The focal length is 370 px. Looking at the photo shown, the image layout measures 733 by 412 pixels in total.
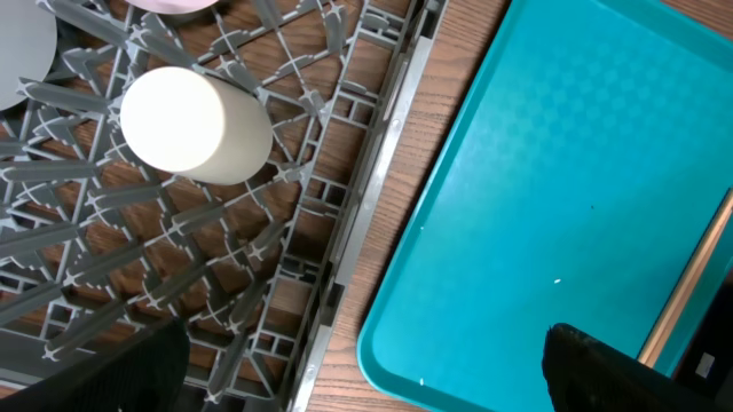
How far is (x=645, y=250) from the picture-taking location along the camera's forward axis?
35.7cm

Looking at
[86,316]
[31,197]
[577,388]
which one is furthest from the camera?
[86,316]

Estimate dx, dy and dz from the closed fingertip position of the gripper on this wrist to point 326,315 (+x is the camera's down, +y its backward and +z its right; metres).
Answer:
(0.036, -0.146, -0.026)

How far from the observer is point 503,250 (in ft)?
1.133

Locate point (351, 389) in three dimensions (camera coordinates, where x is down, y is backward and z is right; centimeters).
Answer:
(17.4, -35.4, -1.6)

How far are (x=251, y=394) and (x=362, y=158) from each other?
0.764ft

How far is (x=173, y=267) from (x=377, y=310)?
0.184 metres

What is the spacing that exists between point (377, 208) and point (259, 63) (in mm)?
157

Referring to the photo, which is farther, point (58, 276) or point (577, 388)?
point (58, 276)

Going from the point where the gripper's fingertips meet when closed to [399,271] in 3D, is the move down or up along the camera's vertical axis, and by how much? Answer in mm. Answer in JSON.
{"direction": "down", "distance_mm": 25}

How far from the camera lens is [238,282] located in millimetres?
331

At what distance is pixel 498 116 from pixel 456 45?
0.072 metres

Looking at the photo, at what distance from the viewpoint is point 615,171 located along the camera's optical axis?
34.5 cm

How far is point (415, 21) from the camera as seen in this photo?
0.276m

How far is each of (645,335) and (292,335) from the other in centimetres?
34.8

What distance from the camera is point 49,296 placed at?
0.311 meters

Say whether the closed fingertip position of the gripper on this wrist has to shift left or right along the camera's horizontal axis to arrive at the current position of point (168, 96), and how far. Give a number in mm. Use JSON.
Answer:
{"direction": "left", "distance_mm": 103}

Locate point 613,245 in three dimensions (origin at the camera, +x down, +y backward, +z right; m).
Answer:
(0.037, -0.354, 0.236)

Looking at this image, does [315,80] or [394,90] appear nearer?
[394,90]

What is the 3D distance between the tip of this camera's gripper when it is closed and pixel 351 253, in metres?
0.139

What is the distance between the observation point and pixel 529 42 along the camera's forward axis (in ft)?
1.059

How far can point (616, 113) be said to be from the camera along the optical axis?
0.338 meters

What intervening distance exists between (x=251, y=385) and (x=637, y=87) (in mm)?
446

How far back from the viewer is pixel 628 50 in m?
0.331

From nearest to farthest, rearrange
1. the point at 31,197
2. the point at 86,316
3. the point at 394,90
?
the point at 394,90 < the point at 31,197 < the point at 86,316

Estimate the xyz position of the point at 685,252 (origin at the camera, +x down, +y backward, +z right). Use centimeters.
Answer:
(4.4, -36.1, 31.2)

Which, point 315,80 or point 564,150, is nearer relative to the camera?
point 315,80
